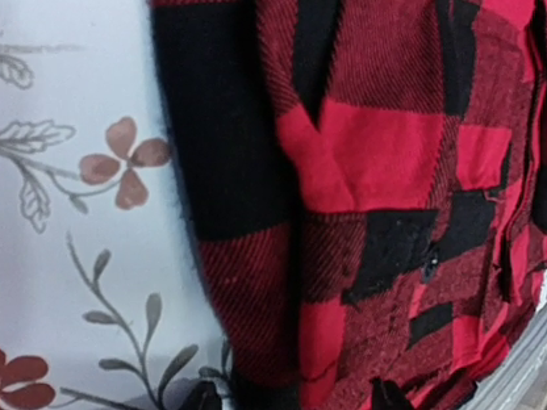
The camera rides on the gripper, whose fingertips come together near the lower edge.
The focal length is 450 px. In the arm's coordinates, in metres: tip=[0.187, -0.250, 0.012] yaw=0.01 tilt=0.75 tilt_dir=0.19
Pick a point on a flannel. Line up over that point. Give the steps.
Flannel: at (379, 44)
Going straight down, the gripper lands at: (295, 399)
Gap right in the image ~ 0.023 m
Gap up in the image ~ 0.076 m
Image right, in the arm's axes = (cos(yaw), sin(yaw)) = (cos(0.01), sin(0.01)) = (1.000, 0.010)
Image up, in the arm's axes = (-sin(yaw), cos(yaw)) = (-0.010, 1.000)
Move = gap right * image right + gap up * image up = 0.023 * (1.000, 0.010) + 0.076 * (-0.010, 1.000) = (0.022, 0.076) m
Target = tip + move = (0.187, -0.250) + (0.022, 0.076) = (0.209, -0.174) m
Distance to move = sqrt(0.022**2 + 0.076**2) = 0.079 m
Lined up to begin with (within 0.02 m)? 0.079 >= 0.02, so no
